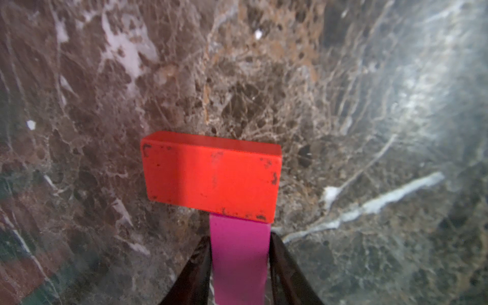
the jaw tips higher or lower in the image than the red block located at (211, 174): Lower
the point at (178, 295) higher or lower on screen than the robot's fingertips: Lower
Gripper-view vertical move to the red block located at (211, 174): Up
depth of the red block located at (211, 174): 7.4 cm
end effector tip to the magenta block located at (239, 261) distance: 1.0 cm
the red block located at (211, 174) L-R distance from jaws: Left by 1.3 cm
